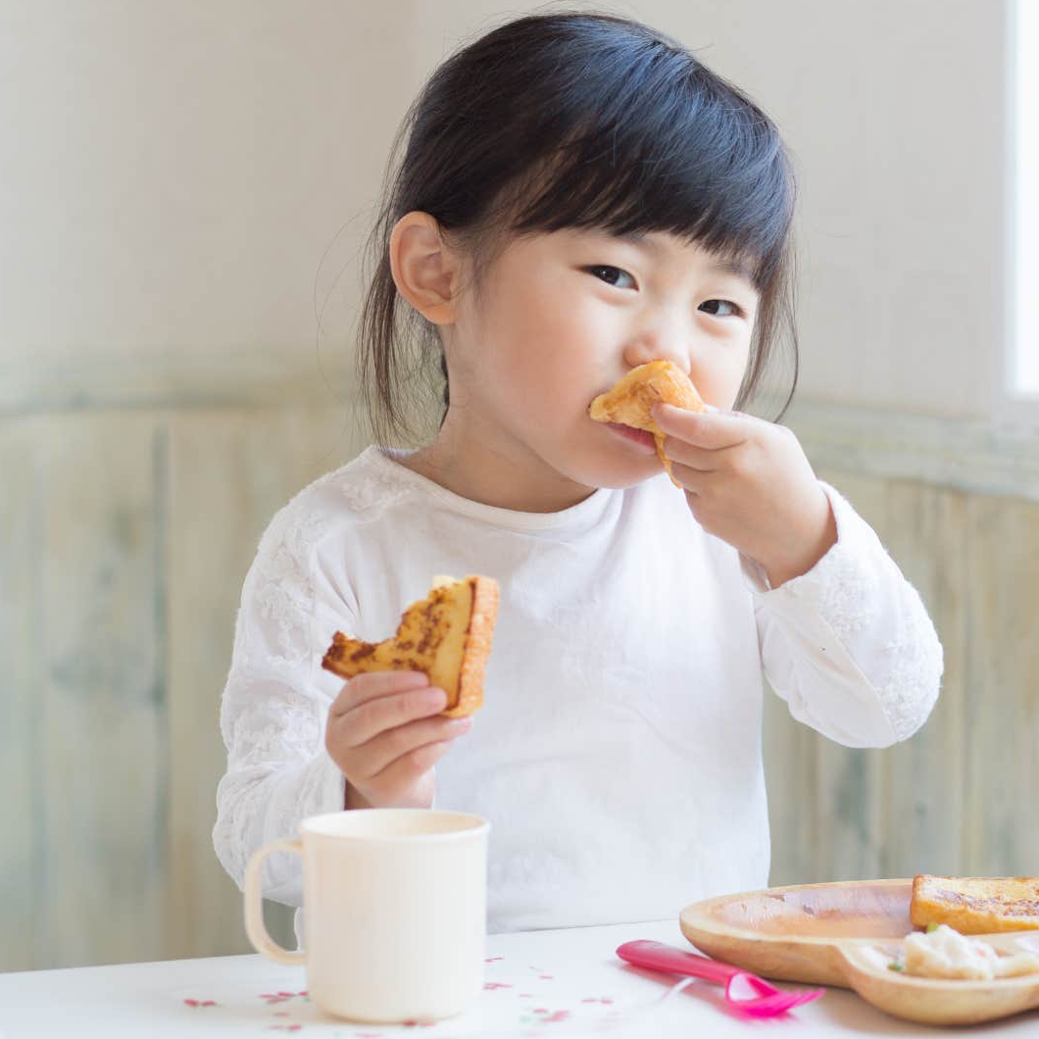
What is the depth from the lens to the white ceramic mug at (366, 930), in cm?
137.6
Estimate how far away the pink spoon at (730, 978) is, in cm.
141.4
